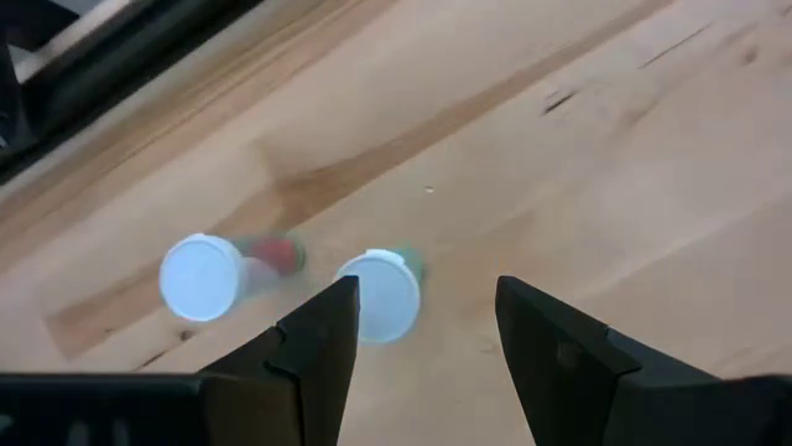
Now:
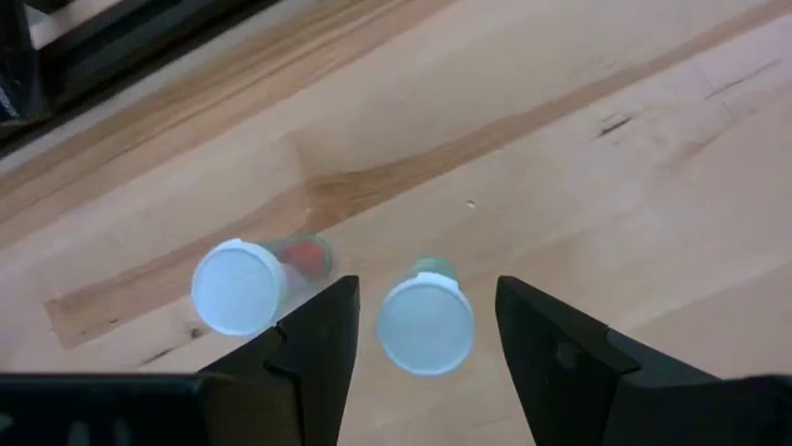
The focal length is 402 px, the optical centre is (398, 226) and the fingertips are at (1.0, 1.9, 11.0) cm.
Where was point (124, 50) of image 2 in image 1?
[100, 75]
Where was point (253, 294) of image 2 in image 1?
[214, 282]
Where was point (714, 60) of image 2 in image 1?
[648, 30]
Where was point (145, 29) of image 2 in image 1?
[118, 54]
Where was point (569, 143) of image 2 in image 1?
[518, 122]
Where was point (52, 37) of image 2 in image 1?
[34, 72]
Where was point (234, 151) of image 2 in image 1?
[209, 159]
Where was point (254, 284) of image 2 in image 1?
[216, 273]
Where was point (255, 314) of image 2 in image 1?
[219, 300]
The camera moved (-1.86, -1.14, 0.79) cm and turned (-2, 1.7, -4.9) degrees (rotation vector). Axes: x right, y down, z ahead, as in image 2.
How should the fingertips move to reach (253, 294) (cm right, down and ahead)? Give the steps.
Same point in image 1: (214, 282)
Lens distortion: small
With the camera's turn undone = (214, 282) rotated by (2, -1.7, 4.9) degrees = (196, 252)
Shift in x = 196 - 253 = -57 px
Pixels from centre = 196 - 398 = -202 px
Depth = (focal length * move right - pixels from centre * move ahead) / shift = (402 * (-1.86) - (-202) * 0.79) / (-57) = (-747.72 - (-159.58)) / (-57) = -588.14 / (-57) = 10.3 cm
Right of the camera = (x - centre x) * depth / focal length = (253 - 398) * 10.3 / 402 = -3.7 cm
Down from the camera = (y - centre y) * depth / focal length = (294 - 226) * 10.3 / 402 = 1.7 cm
From the fingertips = (right, down, depth) - fingertips = (-3.7, 1.7, 10.3) - (1.0, 1.9, 11.0) = (-4.7, -0.2, -0.7) cm
Between the fingers? maybe
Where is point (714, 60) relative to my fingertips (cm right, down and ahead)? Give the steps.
Same point in image 1: (648, 30)
Lens distortion: small
With the camera's turn undone = (648, 30) rotated by (2, -1.7, 4.9) degrees = (652, 38)
Shift in x = 652 - 714 = -62 px
Pixels from centre = 652 - 398 = 254 px
Depth = (focal length * move right - pixels from centre * move ahead) / shift = (402 * (-1.86) - 254 * 0.79) / (-62) = (-747.72 - 200.66) / (-62) = -948.38 / (-62) = 15.3 cm
Right of the camera ≈ 12.2 cm
Down from the camera ≈ -6.4 cm
From the fingertips = (right, down, depth) - fingertips = (12.2, -6.4, 15.3) - (1.0, 1.9, 11.0) = (11.2, -8.3, 4.3) cm
Between the fingers? no
